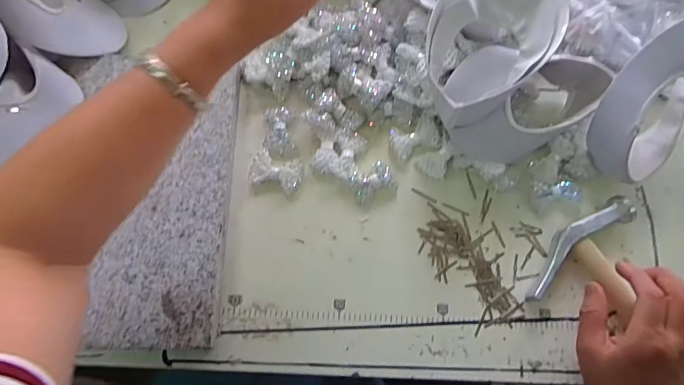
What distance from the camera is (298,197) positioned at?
45.3cm

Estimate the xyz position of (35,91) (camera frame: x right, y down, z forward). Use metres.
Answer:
(-0.297, -0.098, 0.421)

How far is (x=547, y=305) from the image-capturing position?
0.423m

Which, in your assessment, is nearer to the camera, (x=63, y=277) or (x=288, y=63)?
(x=63, y=277)

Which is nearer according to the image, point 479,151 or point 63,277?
point 63,277

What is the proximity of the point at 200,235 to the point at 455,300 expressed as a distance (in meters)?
0.252

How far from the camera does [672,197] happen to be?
476mm

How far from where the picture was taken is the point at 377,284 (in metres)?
0.425

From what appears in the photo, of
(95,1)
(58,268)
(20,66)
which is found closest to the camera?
(58,268)

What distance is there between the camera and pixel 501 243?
443 millimetres

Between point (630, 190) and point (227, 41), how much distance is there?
17.22 inches

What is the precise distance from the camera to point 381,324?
0.412 m

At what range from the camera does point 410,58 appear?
1.502 ft

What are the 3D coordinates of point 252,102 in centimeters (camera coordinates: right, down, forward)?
(-10.0, -10.0, 48.6)

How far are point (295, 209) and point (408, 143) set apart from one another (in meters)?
0.138

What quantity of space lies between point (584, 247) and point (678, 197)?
0.143 metres

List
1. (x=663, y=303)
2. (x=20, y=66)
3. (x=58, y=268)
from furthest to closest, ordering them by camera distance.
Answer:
(x=20, y=66), (x=663, y=303), (x=58, y=268)

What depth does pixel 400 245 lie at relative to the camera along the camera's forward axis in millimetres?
439

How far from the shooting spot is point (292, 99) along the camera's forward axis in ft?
1.619

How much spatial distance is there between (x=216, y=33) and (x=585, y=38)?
40.8cm

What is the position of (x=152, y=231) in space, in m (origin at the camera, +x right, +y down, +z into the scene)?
(-0.178, 0.037, 0.408)

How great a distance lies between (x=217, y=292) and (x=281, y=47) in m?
0.272

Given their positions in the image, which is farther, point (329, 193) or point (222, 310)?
point (329, 193)
